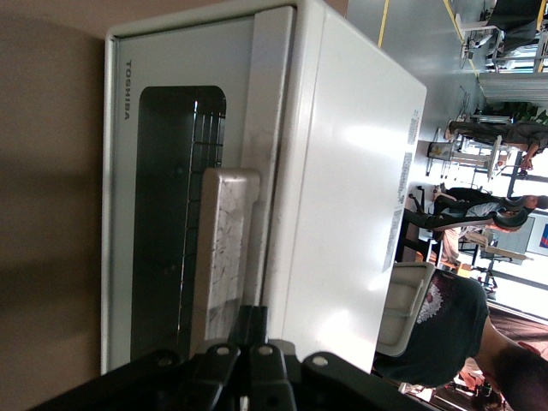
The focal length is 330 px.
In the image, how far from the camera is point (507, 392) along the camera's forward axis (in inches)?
44.41

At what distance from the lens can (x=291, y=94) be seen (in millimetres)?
147

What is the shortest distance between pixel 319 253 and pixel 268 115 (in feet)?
0.28

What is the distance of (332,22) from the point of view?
0.15 metres

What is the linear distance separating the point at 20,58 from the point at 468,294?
1443 mm

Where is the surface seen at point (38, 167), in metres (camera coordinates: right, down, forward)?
(-0.182, -0.029, 0.248)

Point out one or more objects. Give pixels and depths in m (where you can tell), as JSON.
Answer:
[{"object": "cream-white toaster oven", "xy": [342, 171], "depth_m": 0.193}, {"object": "dark-glass oven door", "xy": [175, 214]}]

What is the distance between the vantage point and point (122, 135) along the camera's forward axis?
0.24 metres

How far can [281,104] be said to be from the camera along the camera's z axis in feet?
0.49

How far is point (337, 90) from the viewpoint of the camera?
0.555 ft

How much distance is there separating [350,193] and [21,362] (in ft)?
0.96

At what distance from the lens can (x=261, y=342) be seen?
0.381ft

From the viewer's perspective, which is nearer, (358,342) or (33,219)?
(33,219)

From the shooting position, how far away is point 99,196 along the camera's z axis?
0.29 metres

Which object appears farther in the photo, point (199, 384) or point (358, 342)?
point (358, 342)

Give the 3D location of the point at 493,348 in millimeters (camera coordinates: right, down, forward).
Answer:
(777, 512, 1177)

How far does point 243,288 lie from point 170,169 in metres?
0.15
